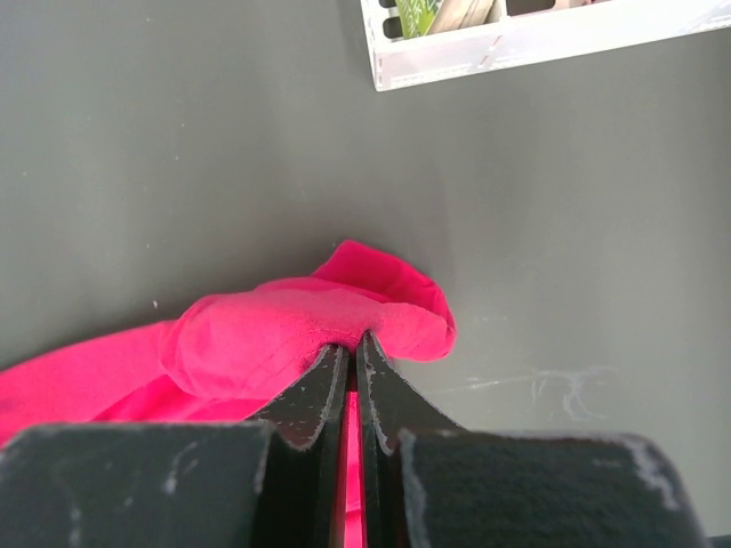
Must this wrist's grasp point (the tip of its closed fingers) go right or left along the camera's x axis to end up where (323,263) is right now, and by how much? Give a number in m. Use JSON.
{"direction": "left", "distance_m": 0.032}

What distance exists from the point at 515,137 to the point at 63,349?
42.5 cm

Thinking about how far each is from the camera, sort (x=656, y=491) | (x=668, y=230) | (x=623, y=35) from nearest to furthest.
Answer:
(x=656, y=491) < (x=623, y=35) < (x=668, y=230)

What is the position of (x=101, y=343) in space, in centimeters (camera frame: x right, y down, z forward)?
(-22.3, 5.5, 37.4)

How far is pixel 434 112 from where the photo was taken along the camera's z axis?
1.214 ft

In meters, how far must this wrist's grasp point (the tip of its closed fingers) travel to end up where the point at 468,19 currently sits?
0.246

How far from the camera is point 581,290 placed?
38.8 cm

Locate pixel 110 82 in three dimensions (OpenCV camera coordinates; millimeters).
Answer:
(-213, -163, 370)

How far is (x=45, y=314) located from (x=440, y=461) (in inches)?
18.47

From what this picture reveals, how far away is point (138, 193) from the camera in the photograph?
382 millimetres

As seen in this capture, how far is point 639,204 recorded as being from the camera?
1.240ft

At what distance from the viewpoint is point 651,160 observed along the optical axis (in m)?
0.373

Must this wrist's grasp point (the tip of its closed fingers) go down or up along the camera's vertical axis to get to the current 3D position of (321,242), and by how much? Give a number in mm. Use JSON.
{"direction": "up", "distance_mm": 50}

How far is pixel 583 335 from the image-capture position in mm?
394

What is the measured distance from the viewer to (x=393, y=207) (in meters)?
0.381

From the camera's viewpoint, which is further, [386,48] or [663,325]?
[663,325]

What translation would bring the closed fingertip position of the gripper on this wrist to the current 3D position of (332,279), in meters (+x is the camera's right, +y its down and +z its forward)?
(-0.023, -0.019, 0.222)

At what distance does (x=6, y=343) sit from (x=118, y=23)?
0.298 metres

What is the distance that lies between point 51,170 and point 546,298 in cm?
44.2

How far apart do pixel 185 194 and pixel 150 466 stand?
15.19 inches

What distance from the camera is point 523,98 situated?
14.46 inches

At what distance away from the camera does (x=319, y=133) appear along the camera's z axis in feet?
1.225

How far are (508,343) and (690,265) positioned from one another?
0.559 feet

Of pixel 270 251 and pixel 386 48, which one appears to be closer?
pixel 386 48

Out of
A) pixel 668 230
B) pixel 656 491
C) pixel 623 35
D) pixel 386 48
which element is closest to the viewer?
pixel 656 491

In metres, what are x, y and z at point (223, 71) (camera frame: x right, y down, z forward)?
(-0.118, -0.171, 0.368)
